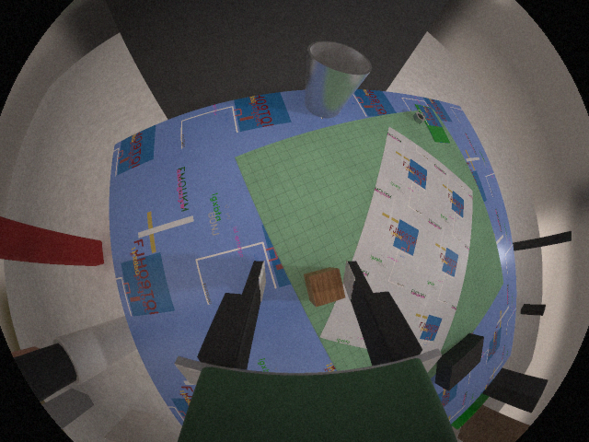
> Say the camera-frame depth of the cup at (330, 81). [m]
0.162 m
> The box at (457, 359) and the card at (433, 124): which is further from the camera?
the card
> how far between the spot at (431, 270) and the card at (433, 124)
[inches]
10.4 in
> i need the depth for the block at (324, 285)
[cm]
16.3 cm
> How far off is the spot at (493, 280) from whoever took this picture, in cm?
22.7 cm
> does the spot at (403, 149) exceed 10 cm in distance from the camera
yep
